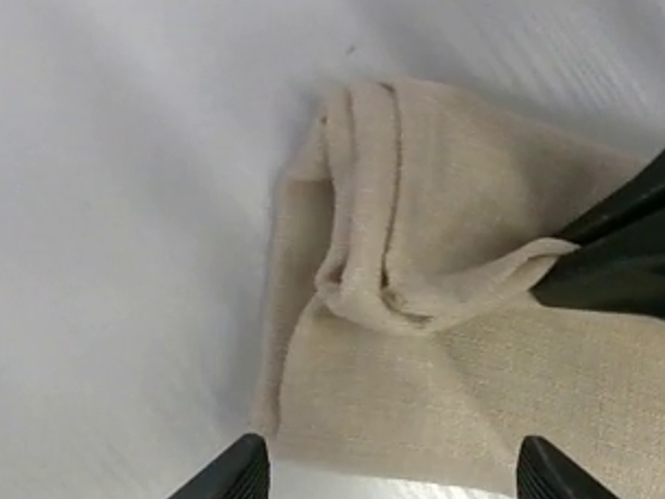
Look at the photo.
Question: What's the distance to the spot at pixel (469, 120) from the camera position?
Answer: about 0.207 m

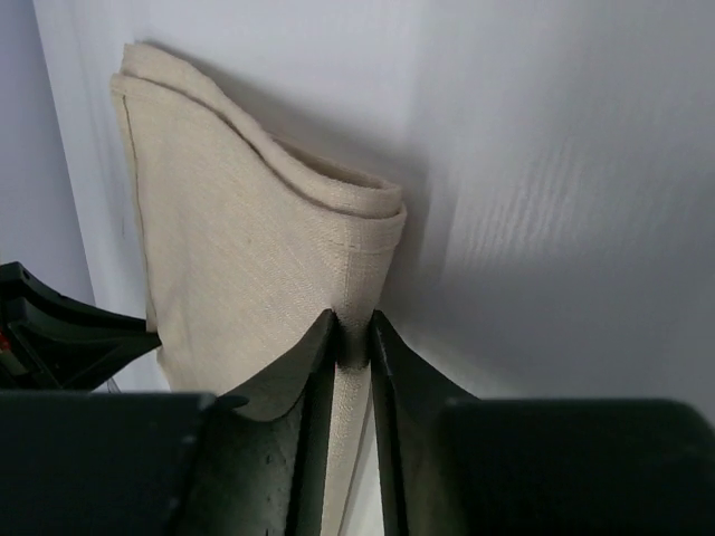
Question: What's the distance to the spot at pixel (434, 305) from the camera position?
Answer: about 0.135 m

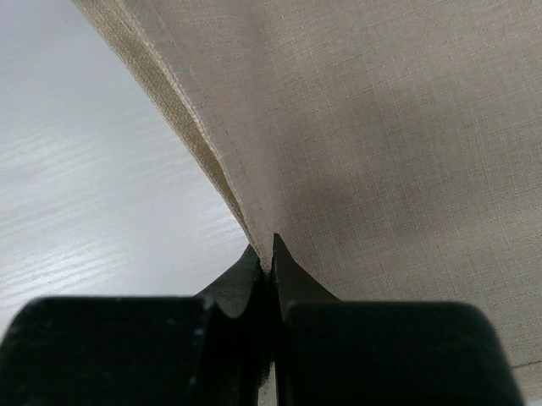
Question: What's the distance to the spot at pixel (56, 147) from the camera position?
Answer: about 0.175 m

